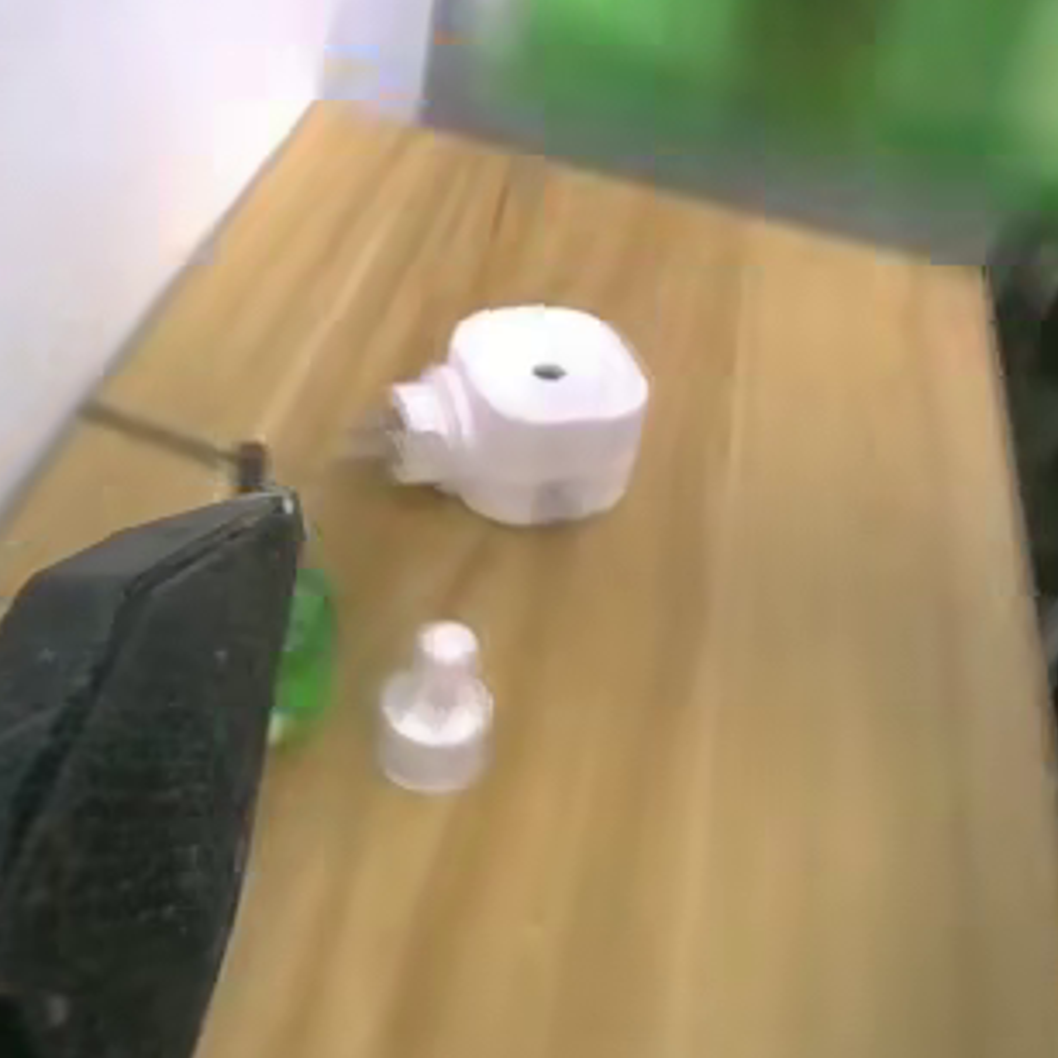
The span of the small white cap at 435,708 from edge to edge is 26 mm.
